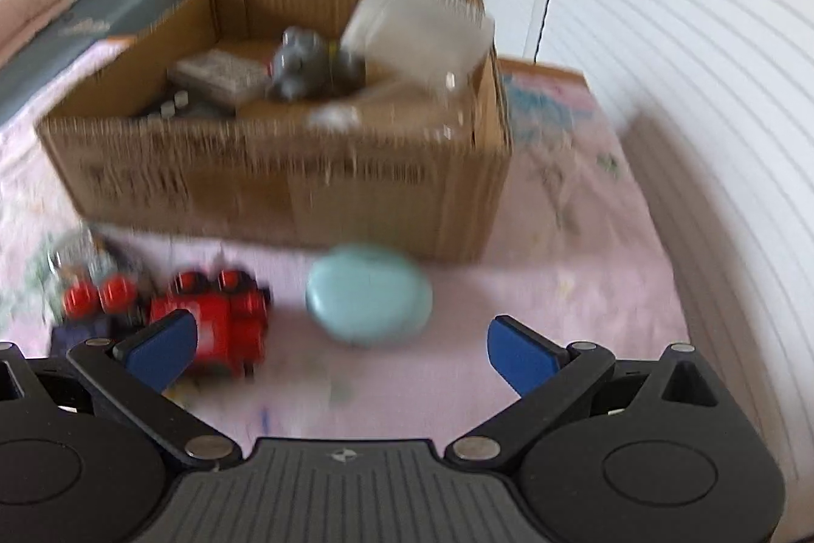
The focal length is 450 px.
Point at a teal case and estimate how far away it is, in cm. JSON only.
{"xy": [369, 295], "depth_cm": 19.9}
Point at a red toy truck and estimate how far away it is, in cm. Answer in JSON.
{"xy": [214, 324], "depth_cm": 17.9}
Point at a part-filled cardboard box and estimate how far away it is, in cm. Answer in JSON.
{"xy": [269, 178], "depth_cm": 20.5}
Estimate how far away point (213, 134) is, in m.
0.192
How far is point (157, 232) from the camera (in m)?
0.249
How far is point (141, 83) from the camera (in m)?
0.304
